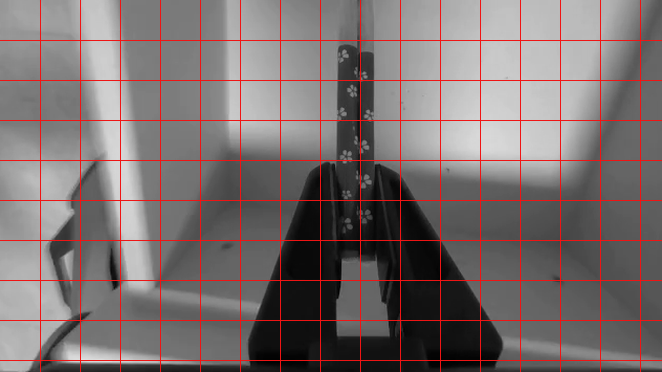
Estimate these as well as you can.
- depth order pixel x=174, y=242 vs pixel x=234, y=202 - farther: pixel x=234, y=202
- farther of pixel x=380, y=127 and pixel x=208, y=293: pixel x=380, y=127
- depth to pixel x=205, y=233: 28.6 cm
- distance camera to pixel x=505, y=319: 21.6 cm
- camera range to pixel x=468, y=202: 32.1 cm
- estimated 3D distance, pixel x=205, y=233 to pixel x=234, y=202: 6.0 cm
